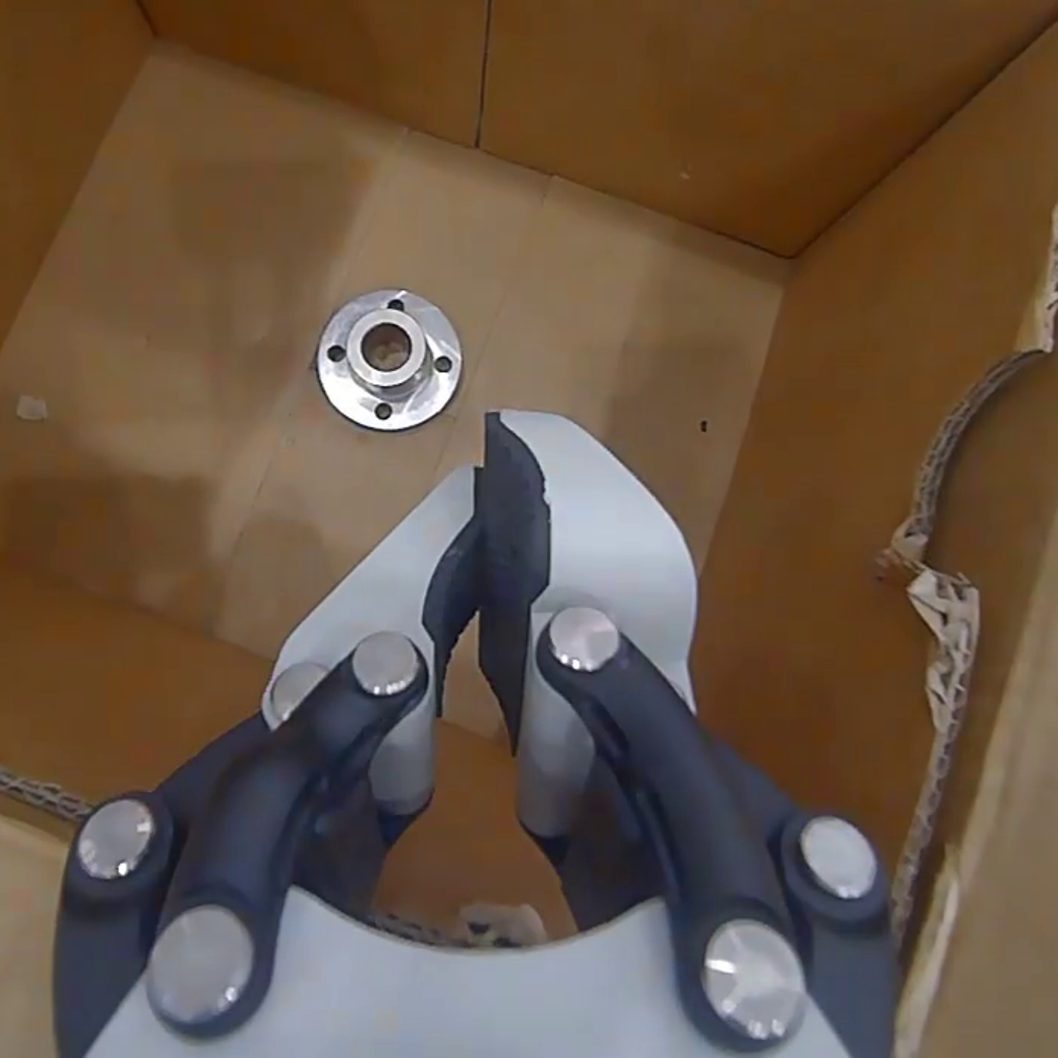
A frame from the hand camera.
the small round silver metal flange width: 5.6 cm
sensor-to-small round silver metal flange distance: 29.0 cm
